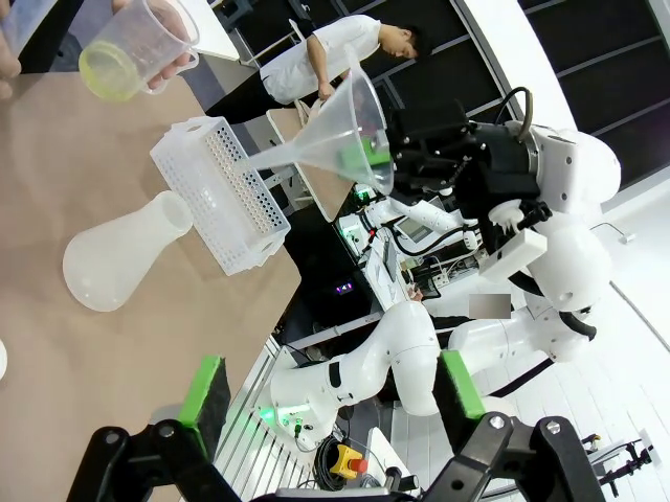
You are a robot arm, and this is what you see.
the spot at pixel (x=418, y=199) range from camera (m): 0.38
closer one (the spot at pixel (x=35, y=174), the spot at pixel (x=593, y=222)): spot at pixel (x=35, y=174)
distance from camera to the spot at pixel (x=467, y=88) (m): 3.83
